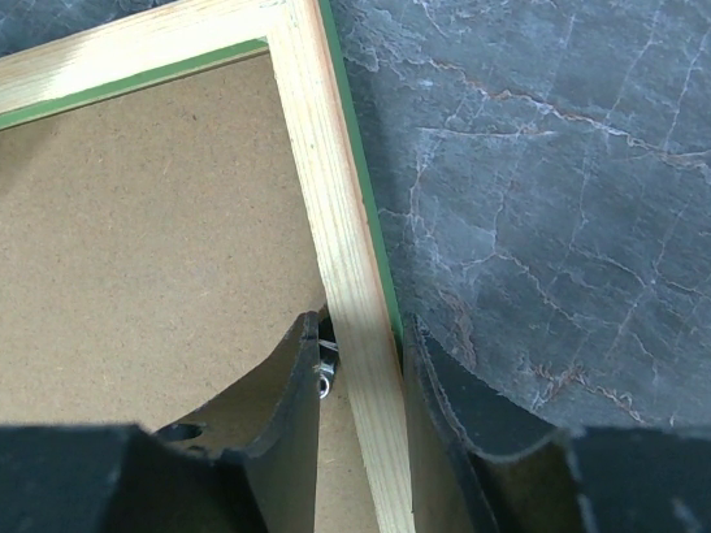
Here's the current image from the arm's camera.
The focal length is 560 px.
pixel (222, 79) depth (from camera): 0.153m
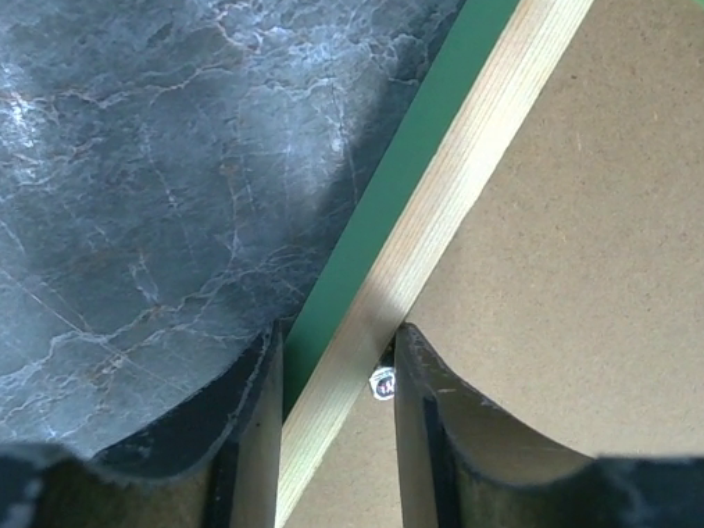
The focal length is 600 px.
pixel (153, 193) depth (from camera): 0.127m
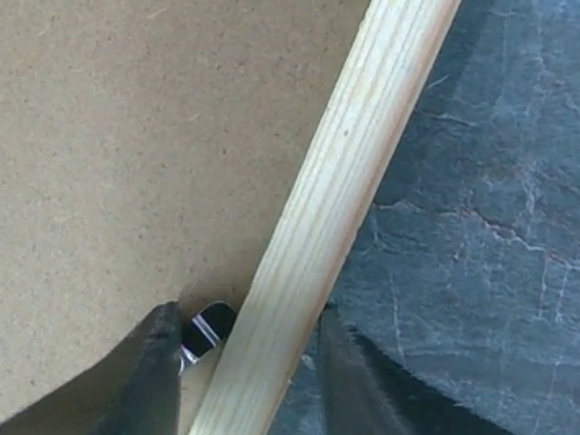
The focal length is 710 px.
pixel (515, 278) depth (from camera): 0.155m
